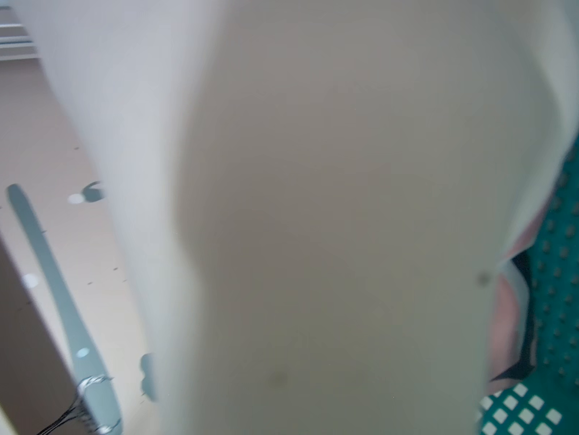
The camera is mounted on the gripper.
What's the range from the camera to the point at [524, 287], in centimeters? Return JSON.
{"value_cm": 16.4}
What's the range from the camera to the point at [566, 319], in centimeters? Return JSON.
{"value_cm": 15.2}
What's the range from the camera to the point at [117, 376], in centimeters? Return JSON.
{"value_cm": 26.2}
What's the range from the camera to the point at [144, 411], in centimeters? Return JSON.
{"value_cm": 27.7}
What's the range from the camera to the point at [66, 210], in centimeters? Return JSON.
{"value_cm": 23.6}
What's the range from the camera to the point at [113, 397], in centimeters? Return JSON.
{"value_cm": 26.2}
